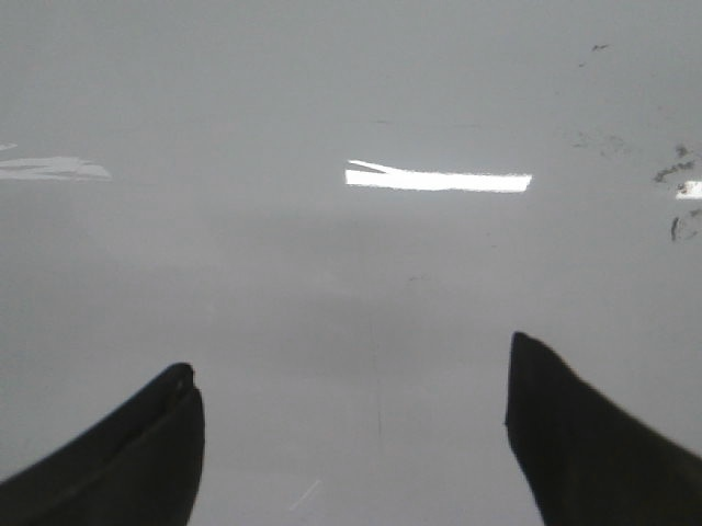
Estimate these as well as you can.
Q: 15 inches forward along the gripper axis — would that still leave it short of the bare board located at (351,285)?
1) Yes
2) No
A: 2
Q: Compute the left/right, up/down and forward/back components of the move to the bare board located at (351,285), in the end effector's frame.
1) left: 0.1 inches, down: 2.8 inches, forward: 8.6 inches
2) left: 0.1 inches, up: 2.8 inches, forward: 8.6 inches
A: 1
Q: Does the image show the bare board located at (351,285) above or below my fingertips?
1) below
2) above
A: 2
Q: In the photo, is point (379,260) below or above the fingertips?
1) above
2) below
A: 1
